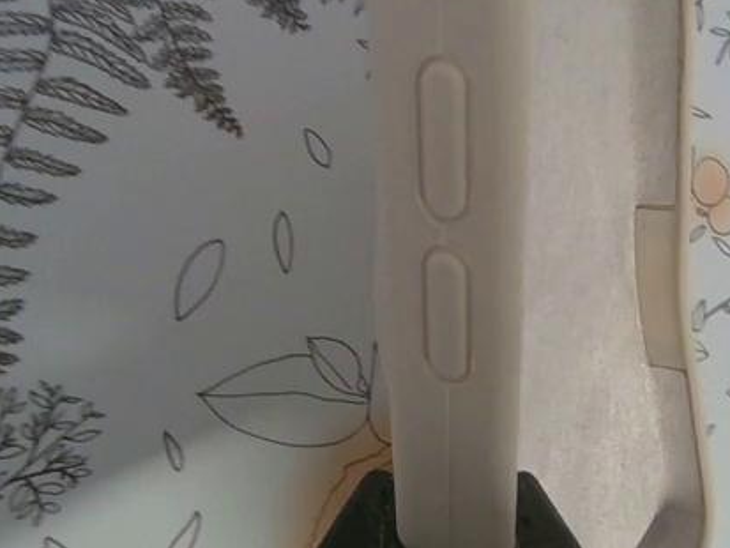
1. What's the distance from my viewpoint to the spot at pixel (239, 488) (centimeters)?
From where the picture was taken, the spot at pixel (239, 488) is about 11.6 centimeters away.
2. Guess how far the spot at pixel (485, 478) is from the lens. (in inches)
From the lens, the spot at pixel (485, 478) is about 2.8 inches away.
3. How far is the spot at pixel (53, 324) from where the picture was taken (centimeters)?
In camera coordinates, the spot at pixel (53, 324) has a depth of 10.6 centimeters.
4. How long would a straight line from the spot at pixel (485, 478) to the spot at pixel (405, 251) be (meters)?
As the crow flies, the spot at pixel (485, 478) to the spot at pixel (405, 251) is 0.023 meters.
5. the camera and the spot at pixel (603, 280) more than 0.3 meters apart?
no
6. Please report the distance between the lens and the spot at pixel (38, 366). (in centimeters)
From where the picture was taken, the spot at pixel (38, 366) is about 10.6 centimeters away.
